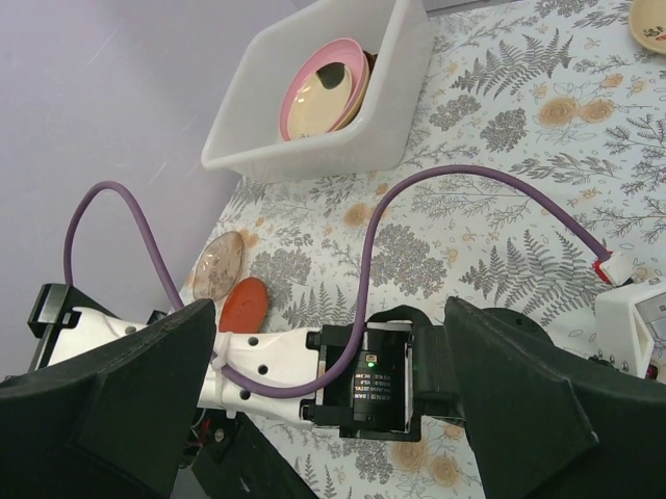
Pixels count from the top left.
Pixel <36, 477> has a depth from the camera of 63 mm.
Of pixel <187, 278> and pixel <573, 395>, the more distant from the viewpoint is pixel <187, 278>.
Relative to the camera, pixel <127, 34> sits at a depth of 710 mm.
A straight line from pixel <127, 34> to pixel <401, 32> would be 497 mm long.
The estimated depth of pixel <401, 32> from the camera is 523 mm.
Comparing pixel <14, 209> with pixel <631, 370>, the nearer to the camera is pixel <631, 370>.
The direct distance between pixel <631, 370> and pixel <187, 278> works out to 790 mm.
